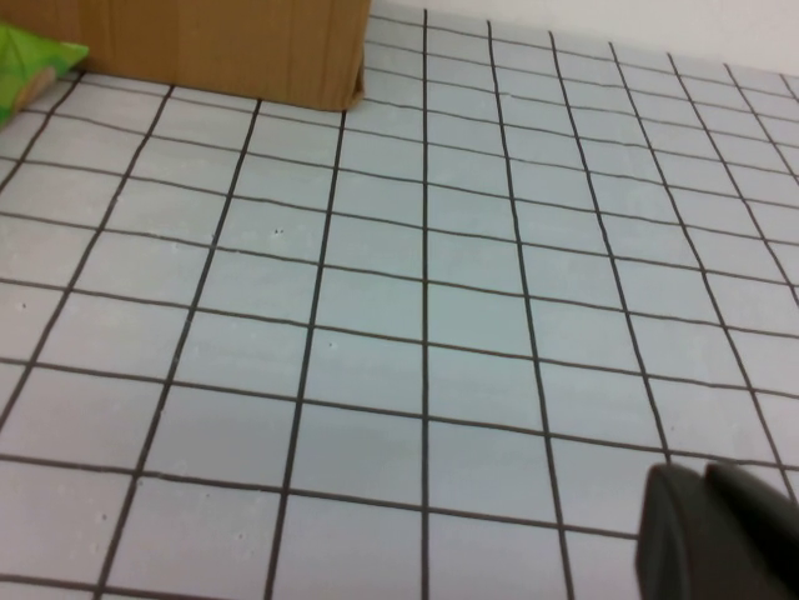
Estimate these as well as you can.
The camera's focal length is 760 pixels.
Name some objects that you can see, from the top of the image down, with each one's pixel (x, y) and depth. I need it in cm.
1. brown cardboard box: [303, 53]; 39.0 cm
2. green plastic bag: [29, 63]; 34.5 cm

